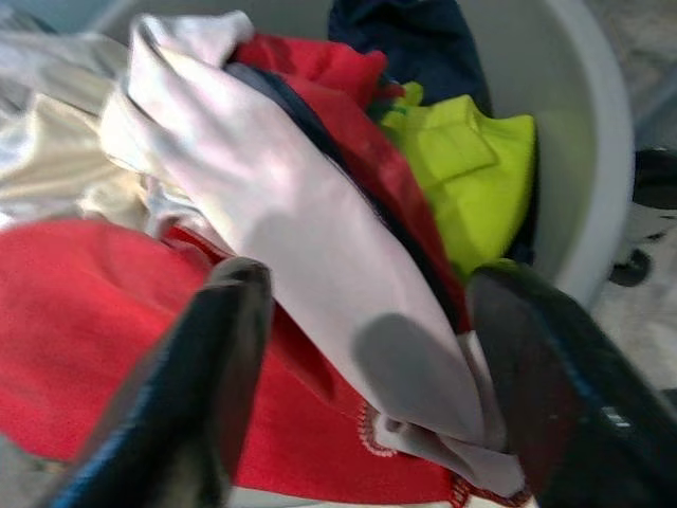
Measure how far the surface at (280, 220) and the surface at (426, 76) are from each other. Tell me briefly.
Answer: Just about 190mm.
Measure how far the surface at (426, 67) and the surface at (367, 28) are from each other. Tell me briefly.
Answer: Just about 50mm.
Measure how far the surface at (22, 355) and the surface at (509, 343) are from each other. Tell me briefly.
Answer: Just about 183mm.
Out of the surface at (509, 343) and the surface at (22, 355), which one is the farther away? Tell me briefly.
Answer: the surface at (22, 355)
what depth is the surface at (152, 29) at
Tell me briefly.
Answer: It's 218mm away.
